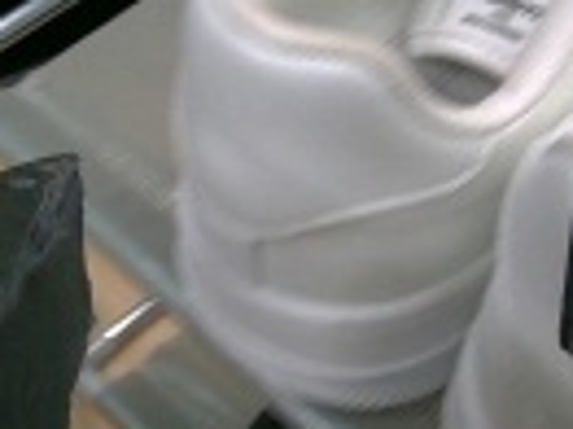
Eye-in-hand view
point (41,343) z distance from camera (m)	0.083
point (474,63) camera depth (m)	0.225
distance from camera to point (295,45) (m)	0.168
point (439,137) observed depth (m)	0.170
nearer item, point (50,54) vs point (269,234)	point (269,234)
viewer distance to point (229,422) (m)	0.437
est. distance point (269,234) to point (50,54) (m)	0.184
